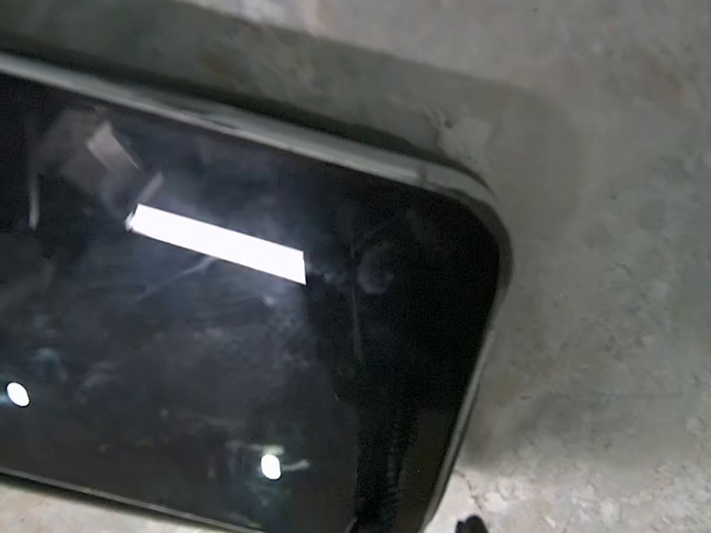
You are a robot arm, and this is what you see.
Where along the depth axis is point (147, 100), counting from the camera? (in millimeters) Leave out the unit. 76
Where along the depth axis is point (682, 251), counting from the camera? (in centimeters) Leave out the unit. 8.4
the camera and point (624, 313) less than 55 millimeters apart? nope
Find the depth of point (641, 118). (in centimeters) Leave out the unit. 7.8
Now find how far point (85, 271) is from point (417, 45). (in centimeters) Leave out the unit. 6.2
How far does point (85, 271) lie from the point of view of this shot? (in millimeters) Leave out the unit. 89
